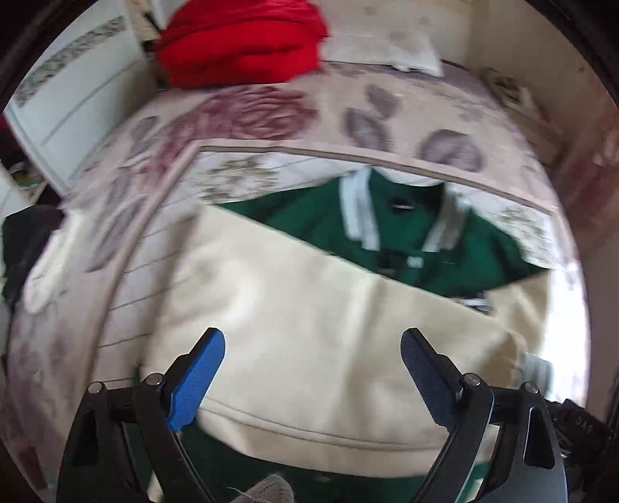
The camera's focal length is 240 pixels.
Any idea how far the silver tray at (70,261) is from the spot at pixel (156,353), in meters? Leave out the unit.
no silver tray in this image
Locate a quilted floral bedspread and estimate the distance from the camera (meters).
(252,116), 0.581 metres
